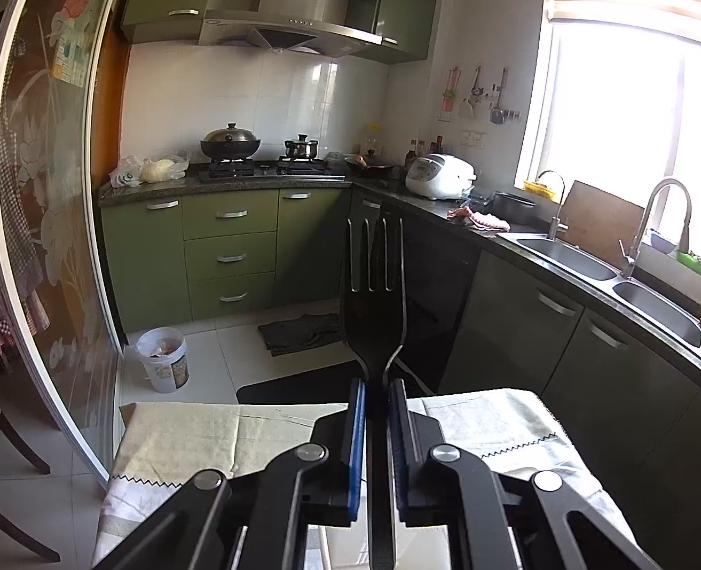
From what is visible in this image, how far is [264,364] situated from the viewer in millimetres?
1508

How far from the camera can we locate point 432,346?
1.284m

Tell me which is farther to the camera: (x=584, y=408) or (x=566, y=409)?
(x=566, y=409)

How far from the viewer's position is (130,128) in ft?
4.621

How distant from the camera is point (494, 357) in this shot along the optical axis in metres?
1.002

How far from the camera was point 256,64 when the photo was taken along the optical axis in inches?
62.76

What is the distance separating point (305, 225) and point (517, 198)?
1045mm

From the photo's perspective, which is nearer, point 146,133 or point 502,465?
point 502,465

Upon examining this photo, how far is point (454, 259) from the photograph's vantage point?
3.670ft

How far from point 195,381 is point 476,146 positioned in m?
1.827

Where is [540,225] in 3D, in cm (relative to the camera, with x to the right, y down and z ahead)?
(83.3, -27.9, 127.2)

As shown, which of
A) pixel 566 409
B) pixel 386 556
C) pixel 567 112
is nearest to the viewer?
pixel 386 556

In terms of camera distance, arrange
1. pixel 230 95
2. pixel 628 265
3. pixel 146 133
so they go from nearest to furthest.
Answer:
pixel 628 265, pixel 146 133, pixel 230 95

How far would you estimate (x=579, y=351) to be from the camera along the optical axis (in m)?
0.714

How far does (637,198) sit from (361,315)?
4.975 ft

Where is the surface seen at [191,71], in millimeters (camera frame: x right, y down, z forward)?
(-929, -1235, 1437)

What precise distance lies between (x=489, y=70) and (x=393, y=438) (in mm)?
1917

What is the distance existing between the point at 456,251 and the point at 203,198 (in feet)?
3.601

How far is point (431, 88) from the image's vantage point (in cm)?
170.7

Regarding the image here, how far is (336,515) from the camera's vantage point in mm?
60

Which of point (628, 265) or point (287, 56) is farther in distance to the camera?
point (287, 56)

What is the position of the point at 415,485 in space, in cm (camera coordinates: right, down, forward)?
(1.5, 4.7, 6.6)

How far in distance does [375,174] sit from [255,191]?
0.684 m
